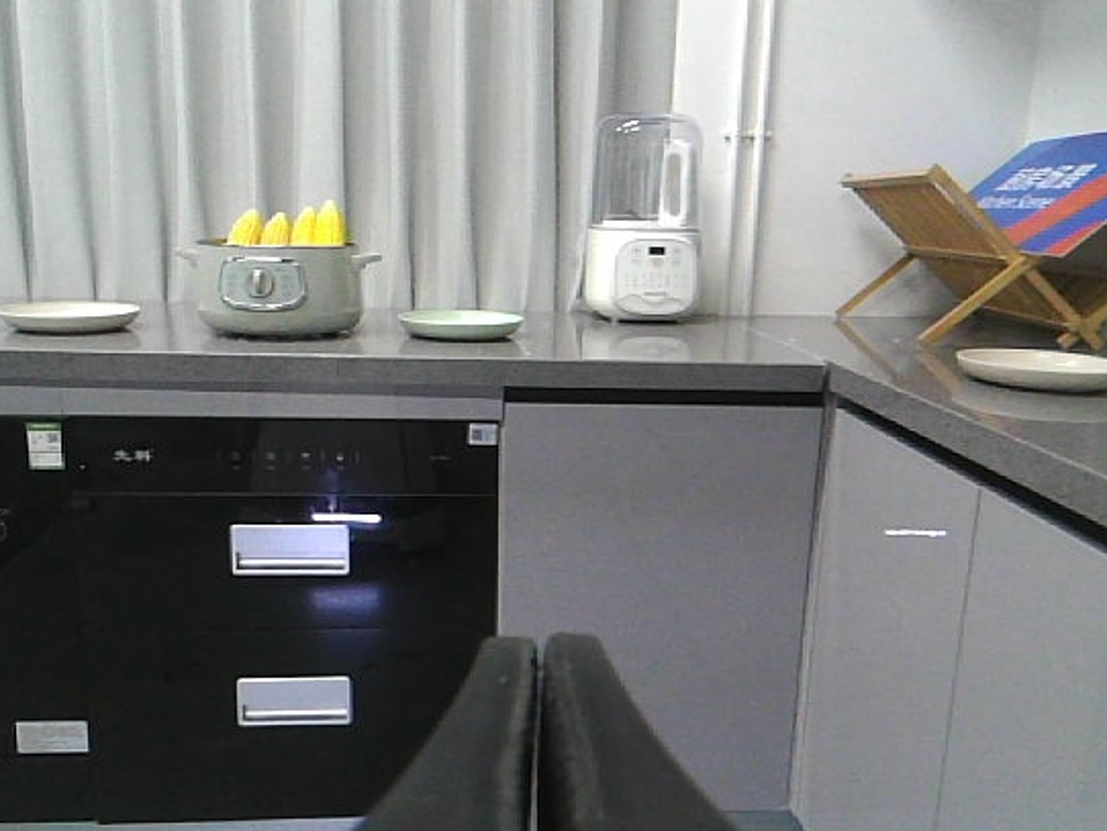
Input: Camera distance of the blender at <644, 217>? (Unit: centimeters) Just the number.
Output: 189.5
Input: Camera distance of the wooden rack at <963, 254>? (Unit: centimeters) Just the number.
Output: 173.2
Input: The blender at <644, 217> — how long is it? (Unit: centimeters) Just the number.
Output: 37.3
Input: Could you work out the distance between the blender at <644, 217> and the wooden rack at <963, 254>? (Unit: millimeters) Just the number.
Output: 557
